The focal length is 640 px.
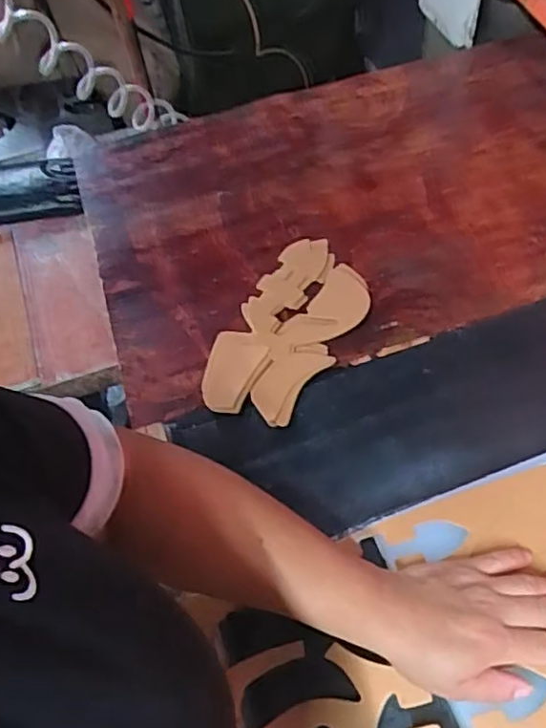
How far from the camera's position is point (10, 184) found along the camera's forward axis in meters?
1.071

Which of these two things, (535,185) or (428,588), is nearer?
(428,588)

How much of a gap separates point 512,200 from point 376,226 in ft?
0.499

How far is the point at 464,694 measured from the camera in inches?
15.05

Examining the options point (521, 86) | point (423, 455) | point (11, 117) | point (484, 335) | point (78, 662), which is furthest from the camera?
point (11, 117)

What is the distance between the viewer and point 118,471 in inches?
14.28

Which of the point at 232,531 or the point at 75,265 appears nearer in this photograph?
the point at 232,531

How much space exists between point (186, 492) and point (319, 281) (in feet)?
1.077

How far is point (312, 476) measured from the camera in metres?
0.523

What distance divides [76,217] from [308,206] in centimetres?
49.3

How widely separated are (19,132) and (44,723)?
2.098m

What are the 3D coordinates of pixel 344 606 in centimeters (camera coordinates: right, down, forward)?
(4.5, 15.4, 39.8)

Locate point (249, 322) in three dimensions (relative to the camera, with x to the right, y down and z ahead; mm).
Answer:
(-22, -40, 628)

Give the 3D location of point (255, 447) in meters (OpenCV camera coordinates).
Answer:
(-0.015, 0.072, 0.549)

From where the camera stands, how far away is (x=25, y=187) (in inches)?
42.09

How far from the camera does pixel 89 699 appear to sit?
22.2 cm

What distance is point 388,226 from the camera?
2.270 feet

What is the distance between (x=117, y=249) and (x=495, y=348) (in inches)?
16.24

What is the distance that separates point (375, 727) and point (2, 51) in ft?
6.790

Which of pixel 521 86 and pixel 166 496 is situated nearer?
pixel 166 496

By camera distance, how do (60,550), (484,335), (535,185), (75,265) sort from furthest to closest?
(75,265) → (535,185) → (484,335) → (60,550)

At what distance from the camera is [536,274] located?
0.632 meters

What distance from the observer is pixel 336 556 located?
0.411 m
